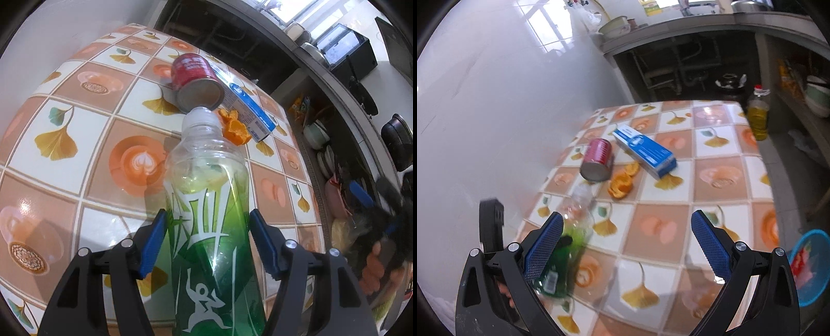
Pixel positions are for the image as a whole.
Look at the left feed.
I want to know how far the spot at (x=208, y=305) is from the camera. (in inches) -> About 2.7 inches
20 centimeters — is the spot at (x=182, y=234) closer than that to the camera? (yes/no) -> Yes
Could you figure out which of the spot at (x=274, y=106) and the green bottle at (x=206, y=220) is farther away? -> The spot at (x=274, y=106)
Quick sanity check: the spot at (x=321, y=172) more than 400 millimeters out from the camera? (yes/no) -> Yes
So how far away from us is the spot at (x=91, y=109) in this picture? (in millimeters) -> About 133 millimeters
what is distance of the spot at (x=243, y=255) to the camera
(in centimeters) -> About 8.8 centimeters
